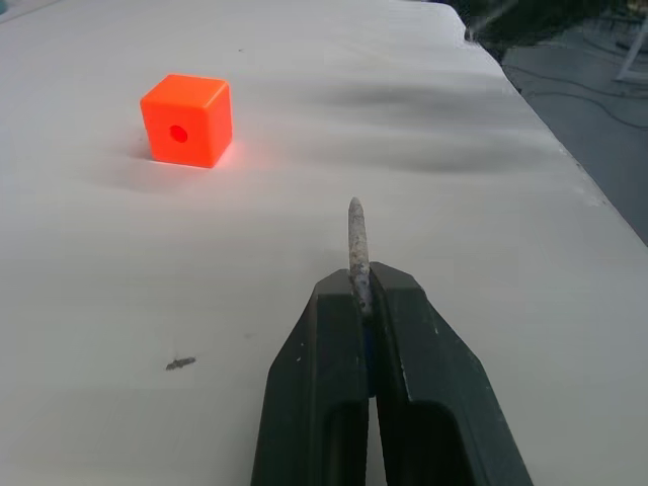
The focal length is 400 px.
1. From the camera's point of view, is the point at x=394, y=74 or the point at x=142, y=145 farther away?
The point at x=394, y=74.
2. How far is the point at x=409, y=103 from where the picture was taken? A rough figure will do.
249 millimeters.
3. What's the range from the camera to the point at x=327, y=305? A rough figure will do.
74 millimeters.
4. Is the point at x=341, y=68 more remote from the camera than the point at x=620, y=221? (Y/N)
Y.
5. what is distance of the point at x=263, y=233 to the camera
A rough figure will do.
146 millimeters.
